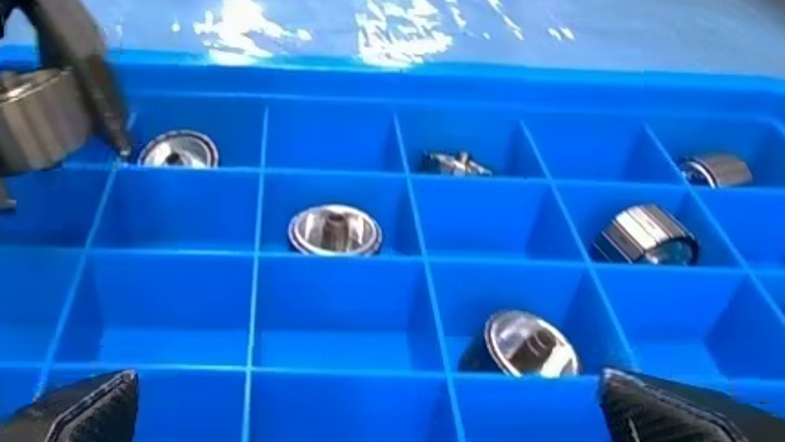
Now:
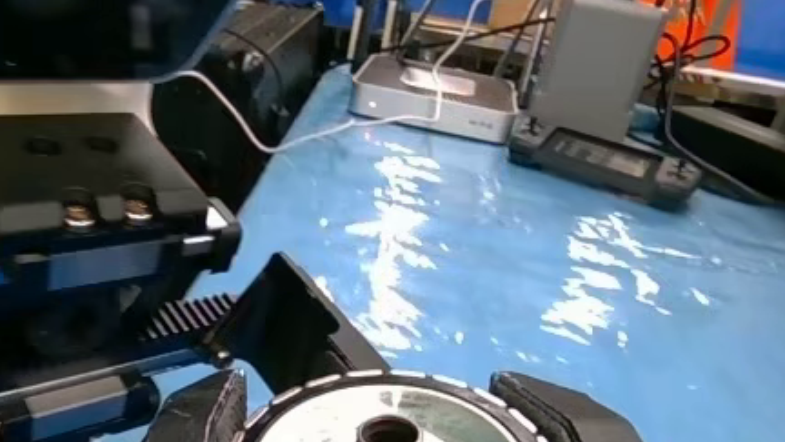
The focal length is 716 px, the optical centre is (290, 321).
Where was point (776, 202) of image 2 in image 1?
out of view
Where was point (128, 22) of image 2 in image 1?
out of view
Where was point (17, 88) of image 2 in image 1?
out of view
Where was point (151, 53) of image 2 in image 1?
out of view
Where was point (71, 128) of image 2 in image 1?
out of view
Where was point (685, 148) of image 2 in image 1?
out of view
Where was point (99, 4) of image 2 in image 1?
out of view
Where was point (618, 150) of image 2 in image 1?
out of view
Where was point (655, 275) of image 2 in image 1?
out of view
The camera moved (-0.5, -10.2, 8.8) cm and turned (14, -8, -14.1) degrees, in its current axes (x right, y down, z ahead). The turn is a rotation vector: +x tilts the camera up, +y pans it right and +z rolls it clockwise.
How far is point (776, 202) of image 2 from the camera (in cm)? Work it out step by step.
In image 1: out of view, so can't triangulate
Estimated depth ≈ 76.6 cm
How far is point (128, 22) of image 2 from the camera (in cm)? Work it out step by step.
In image 1: out of view, so can't triangulate
Estimated depth ≈ 11.5 cm
